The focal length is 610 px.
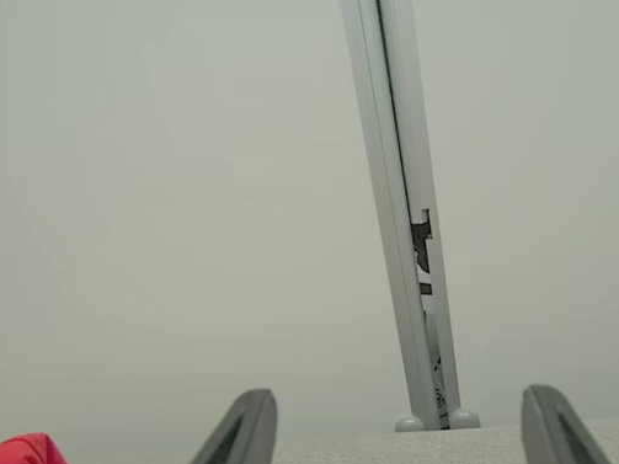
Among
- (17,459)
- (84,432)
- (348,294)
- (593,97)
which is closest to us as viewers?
(17,459)

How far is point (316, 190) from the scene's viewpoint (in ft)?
2.40

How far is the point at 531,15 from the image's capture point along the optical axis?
0.65 meters

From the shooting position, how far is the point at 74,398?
0.85 meters

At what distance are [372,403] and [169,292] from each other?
0.29m

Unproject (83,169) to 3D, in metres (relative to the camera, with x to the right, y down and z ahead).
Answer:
(-0.269, -0.070, 0.795)

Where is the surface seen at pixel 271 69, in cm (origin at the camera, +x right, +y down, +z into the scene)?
(-3.9, -17.5, 72.2)

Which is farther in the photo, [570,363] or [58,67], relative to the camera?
[58,67]

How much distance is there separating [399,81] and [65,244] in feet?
1.51

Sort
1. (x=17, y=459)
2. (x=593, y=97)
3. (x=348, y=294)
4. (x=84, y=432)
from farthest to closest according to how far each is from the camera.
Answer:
(x=84, y=432) → (x=348, y=294) → (x=593, y=97) → (x=17, y=459)

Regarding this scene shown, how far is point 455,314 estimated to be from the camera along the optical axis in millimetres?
723

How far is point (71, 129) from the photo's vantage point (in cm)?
78.9

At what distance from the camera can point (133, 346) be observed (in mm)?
820

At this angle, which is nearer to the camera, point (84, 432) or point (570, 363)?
point (570, 363)

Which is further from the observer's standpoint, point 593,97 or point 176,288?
point 176,288

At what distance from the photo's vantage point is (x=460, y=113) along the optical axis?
686 mm

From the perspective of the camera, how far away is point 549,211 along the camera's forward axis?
26.53 inches

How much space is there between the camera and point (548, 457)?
81mm

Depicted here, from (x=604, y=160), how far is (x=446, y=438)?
1.252ft

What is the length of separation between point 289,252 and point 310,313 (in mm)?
78

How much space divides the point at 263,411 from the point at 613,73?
25.95 inches

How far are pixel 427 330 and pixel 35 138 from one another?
527 mm

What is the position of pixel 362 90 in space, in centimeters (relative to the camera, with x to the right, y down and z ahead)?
(6.0, -15.3, 70.4)
